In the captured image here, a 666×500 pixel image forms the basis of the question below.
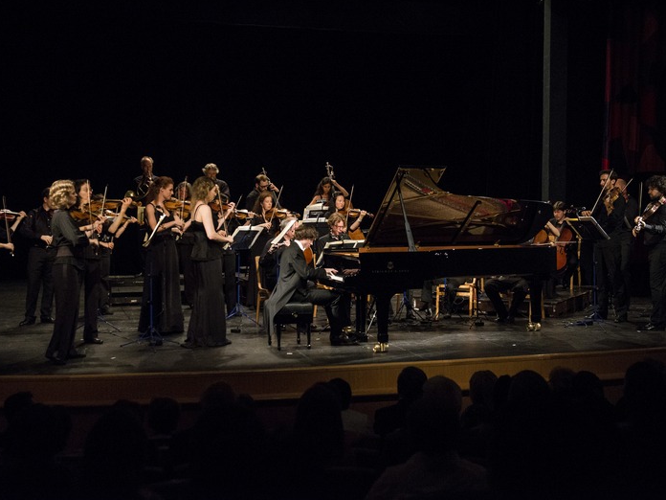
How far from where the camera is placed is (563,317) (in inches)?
374

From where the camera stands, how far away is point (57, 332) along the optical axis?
667 cm

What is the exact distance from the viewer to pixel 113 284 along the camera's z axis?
1092 cm

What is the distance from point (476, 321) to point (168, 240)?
380cm

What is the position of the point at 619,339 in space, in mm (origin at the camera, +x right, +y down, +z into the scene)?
(3091, 965, 7863)

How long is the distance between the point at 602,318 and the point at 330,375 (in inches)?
186

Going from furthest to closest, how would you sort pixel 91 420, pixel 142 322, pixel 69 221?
pixel 142 322 > pixel 69 221 > pixel 91 420

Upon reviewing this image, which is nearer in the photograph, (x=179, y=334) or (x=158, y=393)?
(x=158, y=393)

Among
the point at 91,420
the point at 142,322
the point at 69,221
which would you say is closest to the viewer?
the point at 91,420

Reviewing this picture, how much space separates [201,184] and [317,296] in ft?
5.36

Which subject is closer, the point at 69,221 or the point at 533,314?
the point at 69,221

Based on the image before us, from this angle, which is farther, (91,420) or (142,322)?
(142,322)

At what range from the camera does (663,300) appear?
8455 millimetres

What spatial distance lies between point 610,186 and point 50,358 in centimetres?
676

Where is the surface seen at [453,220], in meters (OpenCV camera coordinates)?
(1.28, -0.31, 7.78)

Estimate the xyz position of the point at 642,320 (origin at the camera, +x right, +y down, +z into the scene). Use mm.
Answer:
(3890, 884, 9158)

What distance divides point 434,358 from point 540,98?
6452 millimetres

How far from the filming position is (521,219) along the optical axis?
26.9 feet

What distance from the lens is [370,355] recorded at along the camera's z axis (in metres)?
7.03

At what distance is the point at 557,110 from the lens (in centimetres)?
1115

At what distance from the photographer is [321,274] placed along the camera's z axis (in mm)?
7435

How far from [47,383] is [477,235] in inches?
188

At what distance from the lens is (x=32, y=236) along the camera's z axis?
29.2 feet
